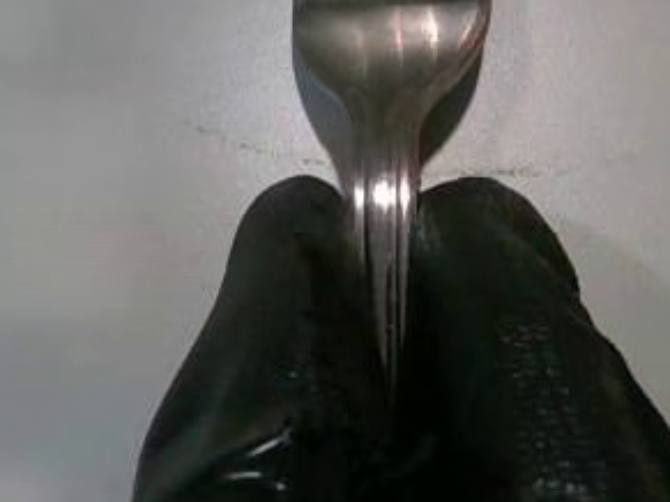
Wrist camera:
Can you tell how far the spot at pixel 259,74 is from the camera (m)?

~0.111 meters

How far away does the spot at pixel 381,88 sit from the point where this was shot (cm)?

~10.8 centimeters

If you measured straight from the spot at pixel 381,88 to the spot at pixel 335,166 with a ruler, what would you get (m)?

~0.011 meters

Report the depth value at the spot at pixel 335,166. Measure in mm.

~107 millimeters

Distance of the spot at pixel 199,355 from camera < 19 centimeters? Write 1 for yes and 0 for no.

1

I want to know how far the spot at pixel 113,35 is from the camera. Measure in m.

~0.115 meters

